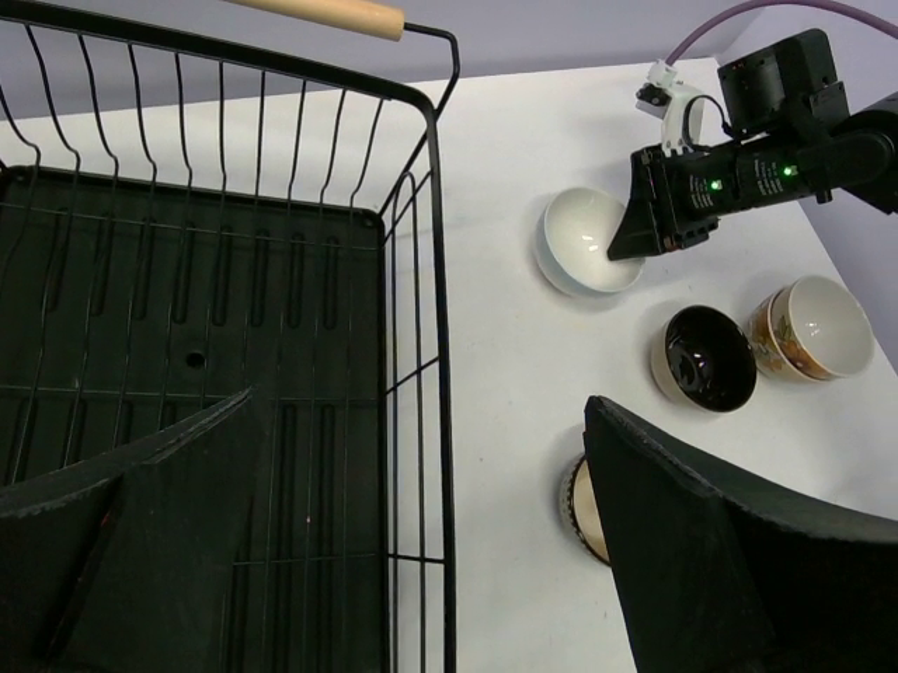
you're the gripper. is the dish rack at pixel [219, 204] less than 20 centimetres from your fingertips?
no
